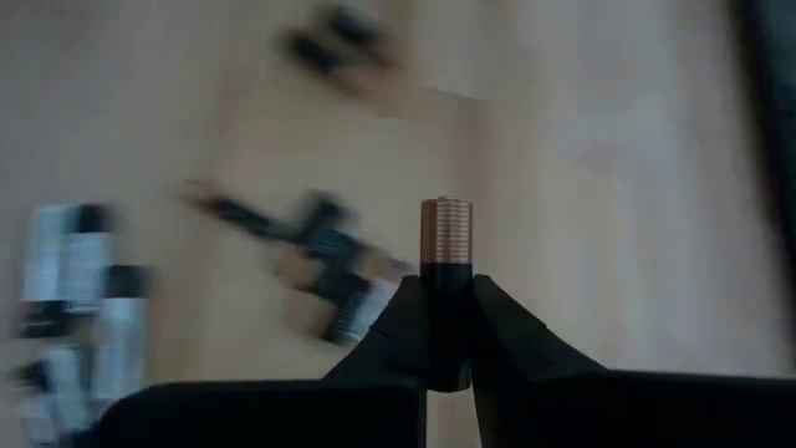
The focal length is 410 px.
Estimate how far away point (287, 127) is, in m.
0.202
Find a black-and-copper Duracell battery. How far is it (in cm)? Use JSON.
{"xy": [445, 222], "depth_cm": 9.9}
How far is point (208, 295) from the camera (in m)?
0.172
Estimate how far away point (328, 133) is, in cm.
20.8
